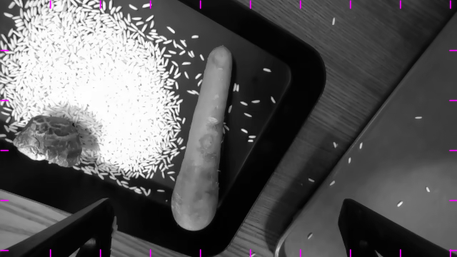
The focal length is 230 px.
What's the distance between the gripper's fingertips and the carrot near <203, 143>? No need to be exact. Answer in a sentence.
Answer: Distance from the claw tips to the carrot near <203, 143> is estimated at 92 mm.
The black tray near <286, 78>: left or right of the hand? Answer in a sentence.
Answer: The lateral correction needed for the black tray near <286, 78> is to the right.
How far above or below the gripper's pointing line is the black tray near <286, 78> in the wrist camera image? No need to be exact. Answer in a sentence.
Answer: Aligning the fingers with the black tray near <286, 78>, as seen in the wrist camera, takes a vertical move of 24 mm up.
